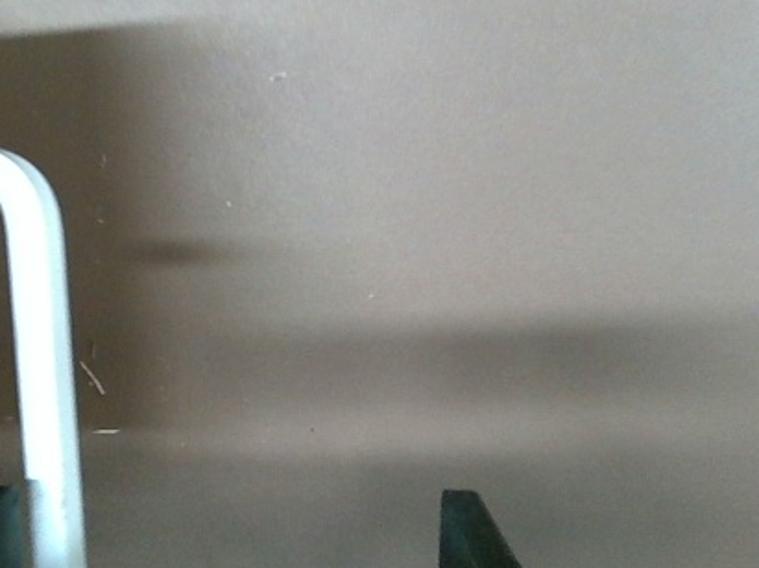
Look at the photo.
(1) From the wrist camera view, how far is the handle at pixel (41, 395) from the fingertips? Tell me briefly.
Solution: The fingertips are 2.0 inches from the handle at pixel (41, 395).
